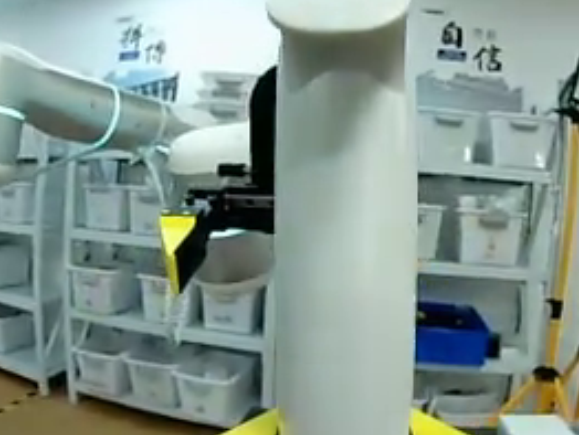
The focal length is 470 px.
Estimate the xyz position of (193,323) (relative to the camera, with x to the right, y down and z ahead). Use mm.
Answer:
(-479, 511, 2220)

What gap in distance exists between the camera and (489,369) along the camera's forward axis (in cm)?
176.9

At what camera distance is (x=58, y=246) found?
2567 millimetres

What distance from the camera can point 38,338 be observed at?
2.316 m

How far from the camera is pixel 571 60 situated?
2.181 meters

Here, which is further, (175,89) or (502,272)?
(175,89)

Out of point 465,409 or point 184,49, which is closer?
point 465,409

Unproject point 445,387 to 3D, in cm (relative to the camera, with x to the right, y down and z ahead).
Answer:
(77.5, 86.0, 215.4)

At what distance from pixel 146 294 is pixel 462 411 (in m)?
1.624

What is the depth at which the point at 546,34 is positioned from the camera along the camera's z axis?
87.25 inches

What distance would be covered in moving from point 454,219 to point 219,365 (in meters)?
1.331

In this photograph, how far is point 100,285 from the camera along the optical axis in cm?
219.1

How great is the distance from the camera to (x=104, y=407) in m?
2.278

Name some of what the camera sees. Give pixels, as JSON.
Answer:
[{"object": "pipette", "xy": [343, 283]}]

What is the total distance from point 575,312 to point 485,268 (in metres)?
0.857

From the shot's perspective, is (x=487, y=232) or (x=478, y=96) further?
(x=478, y=96)

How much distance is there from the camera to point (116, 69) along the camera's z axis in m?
2.833

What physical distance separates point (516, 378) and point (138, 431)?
6.342 feet
